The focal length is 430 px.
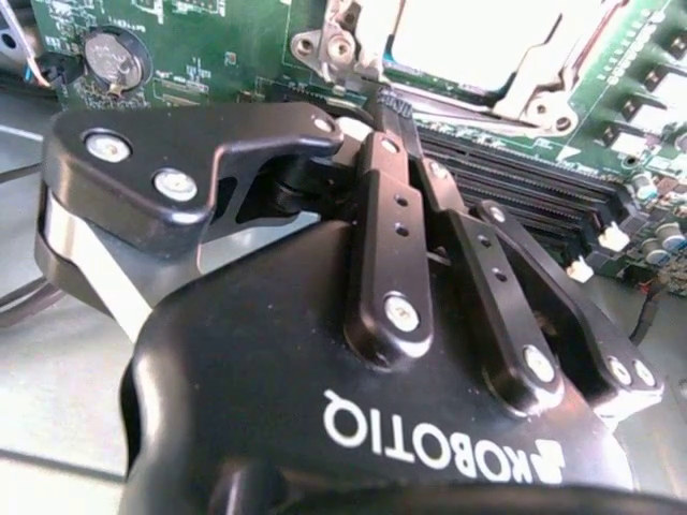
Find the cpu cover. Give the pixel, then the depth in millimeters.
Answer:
[534,85], 136 millimeters

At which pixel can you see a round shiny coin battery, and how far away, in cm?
[113, 59], 15.0 cm

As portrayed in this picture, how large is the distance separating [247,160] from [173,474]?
63 mm

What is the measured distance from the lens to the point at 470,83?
137mm

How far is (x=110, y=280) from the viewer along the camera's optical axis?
0.07 m

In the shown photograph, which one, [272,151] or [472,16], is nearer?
[272,151]

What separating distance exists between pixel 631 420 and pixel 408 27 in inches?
6.22

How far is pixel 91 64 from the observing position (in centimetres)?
15.3

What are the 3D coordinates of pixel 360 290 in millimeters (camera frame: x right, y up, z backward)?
(3, -5, -66)

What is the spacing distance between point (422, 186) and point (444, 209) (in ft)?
0.04

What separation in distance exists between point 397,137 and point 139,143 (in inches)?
2.71

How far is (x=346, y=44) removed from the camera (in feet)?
0.44

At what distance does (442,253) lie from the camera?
0.09 meters

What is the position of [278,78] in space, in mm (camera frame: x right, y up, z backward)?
(-23, 64, -153)

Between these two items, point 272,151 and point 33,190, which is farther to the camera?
point 33,190

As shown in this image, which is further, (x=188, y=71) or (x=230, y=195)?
(x=188, y=71)

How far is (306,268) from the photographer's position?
7.1 centimetres

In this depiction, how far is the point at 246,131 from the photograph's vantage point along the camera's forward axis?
0.09 metres

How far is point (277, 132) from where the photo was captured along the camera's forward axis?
3.67 inches
